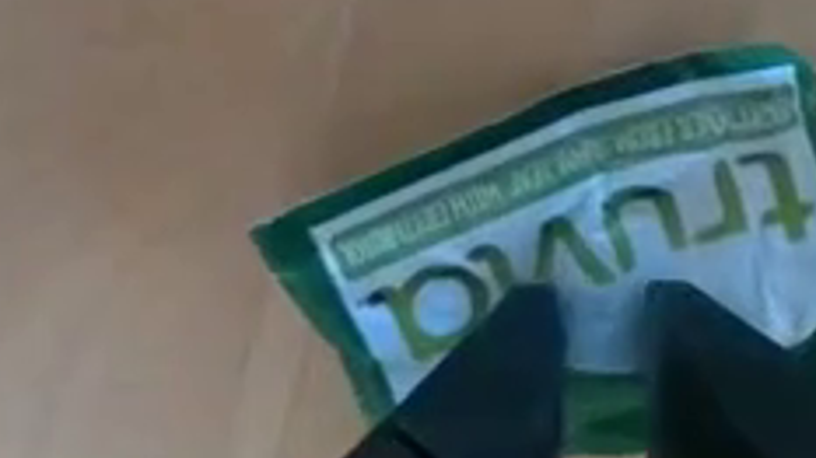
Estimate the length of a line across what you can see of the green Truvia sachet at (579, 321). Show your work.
Actual span ≈ 3.4 cm
Edges: (525, 106), (613, 451)
Apparent span = √((613 − 525)² + (451 − 106)²) = 356 px
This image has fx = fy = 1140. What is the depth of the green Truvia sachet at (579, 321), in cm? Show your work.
Distance from the camera = focal length × actual span ÷ apparent span = 1140 × 3.4 ÷ 356 = 10.9 cm
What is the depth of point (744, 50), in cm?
10.2
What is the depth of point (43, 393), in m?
0.113
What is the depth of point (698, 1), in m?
0.101
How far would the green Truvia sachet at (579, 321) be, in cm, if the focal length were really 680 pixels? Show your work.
Distance from the camera = focal length × actual span ÷ apparent span = 680 × 3.4 ÷ 356 = 6.5 cm
